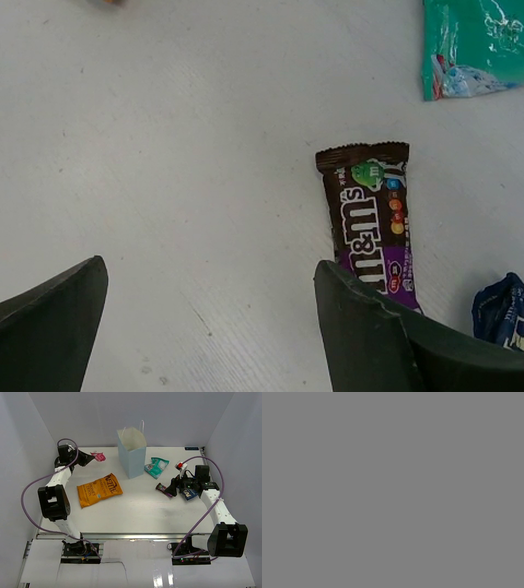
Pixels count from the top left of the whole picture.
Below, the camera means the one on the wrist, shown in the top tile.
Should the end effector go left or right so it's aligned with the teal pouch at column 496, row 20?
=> right
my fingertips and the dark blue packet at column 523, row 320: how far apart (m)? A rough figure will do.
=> 0.21m
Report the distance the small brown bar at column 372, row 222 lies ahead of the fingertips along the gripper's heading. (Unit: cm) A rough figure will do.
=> 9cm
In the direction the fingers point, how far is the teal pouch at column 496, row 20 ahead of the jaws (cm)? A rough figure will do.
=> 19cm
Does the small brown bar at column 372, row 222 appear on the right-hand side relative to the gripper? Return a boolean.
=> true
